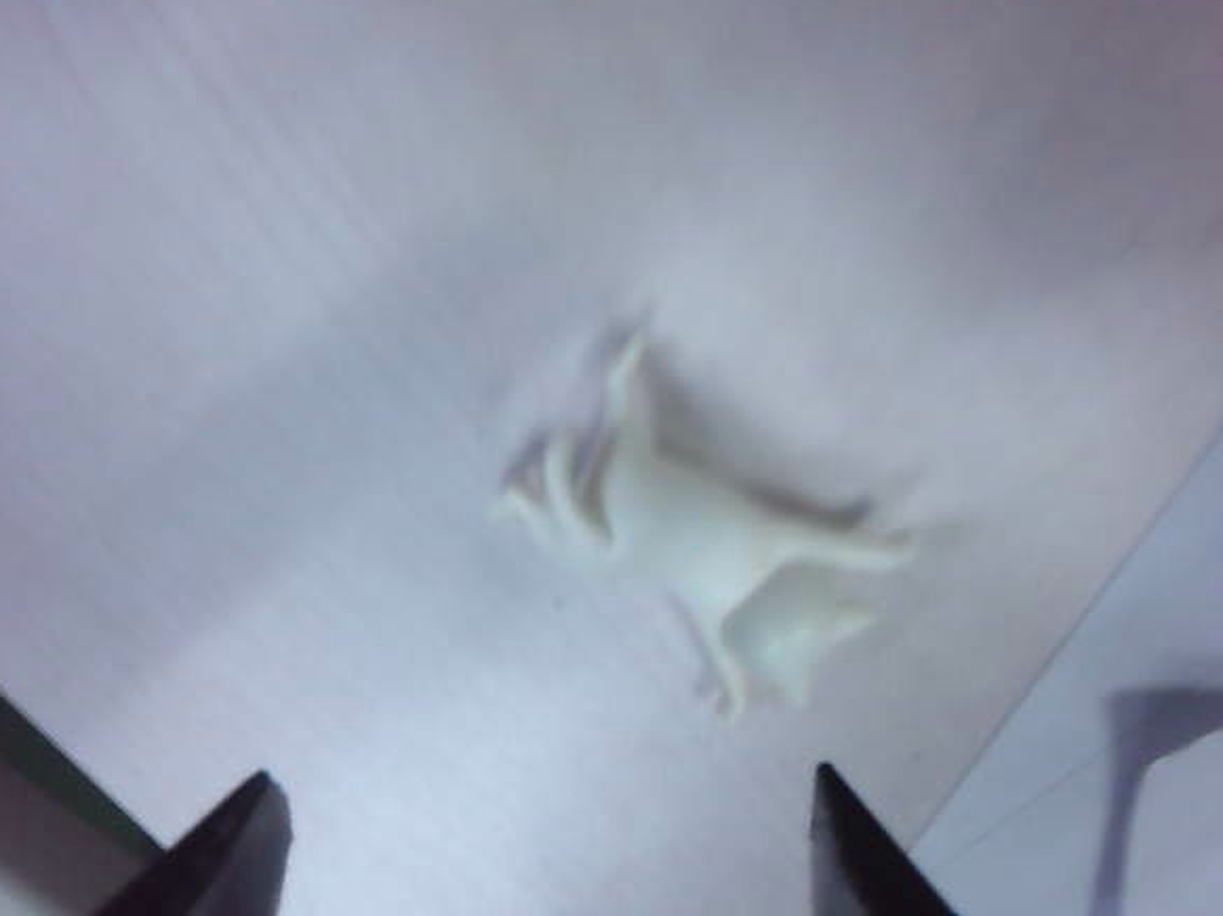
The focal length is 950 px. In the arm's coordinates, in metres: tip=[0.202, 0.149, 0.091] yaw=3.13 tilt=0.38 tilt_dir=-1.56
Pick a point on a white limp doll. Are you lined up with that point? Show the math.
White limp doll: at (699, 535)
Where the gripper would land: (602, 563)
Error right in the picture ≈ 0.017 m
Error up in the picture ≈ 0.005 m
Picture right, in the arm's axes = (cos(yaw), sin(yaw)) = (cos(3.13), sin(3.13)) = (-1.000, 0.012)
Picture up, in the arm's axes = (-sin(yaw), cos(yaw)) = (-0.012, -1.000)
Move = error right * picture right + error up * picture up = 0.017 * (-1.000, 0.012) + 0.005 * (-0.012, -1.000) = (-0.017, -0.005) m
Goal = tip + move = (0.202, 0.149) + (-0.017, -0.005) = (0.185, 0.144) m
Distance to move = sqrt((-0.017)^2 + (-0.005)^2) = 0.018 m
Lined up (within 0.02 m)? 0.018 < 0.02, so yes
